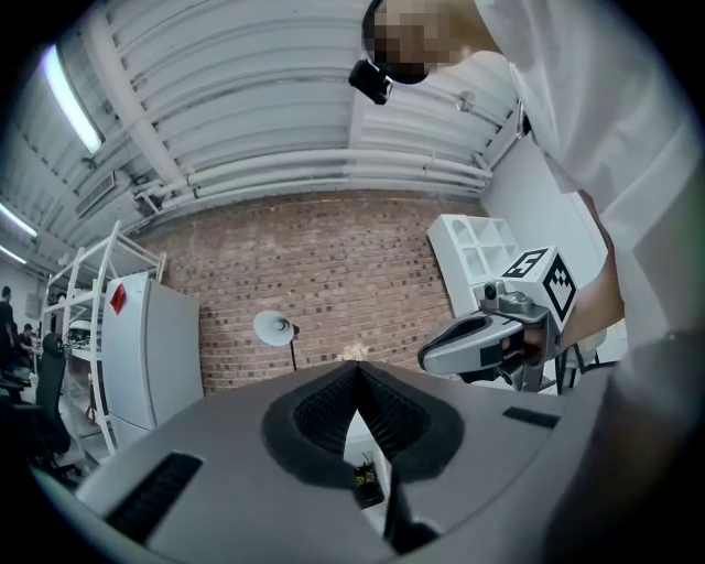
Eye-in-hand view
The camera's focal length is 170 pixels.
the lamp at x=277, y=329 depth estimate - 0.57 metres
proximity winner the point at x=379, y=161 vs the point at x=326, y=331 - the point at x=326, y=331
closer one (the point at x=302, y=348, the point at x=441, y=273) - the point at x=302, y=348
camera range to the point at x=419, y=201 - 1.79 metres
